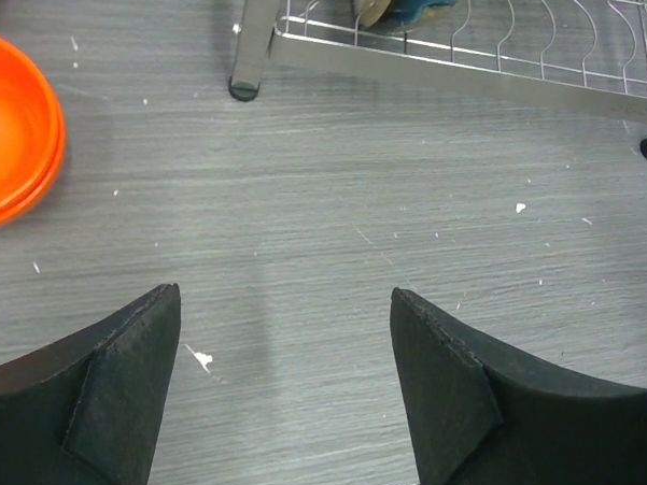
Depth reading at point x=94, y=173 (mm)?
307
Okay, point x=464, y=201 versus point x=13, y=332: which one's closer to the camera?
point x=13, y=332
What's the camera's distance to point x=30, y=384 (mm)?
68
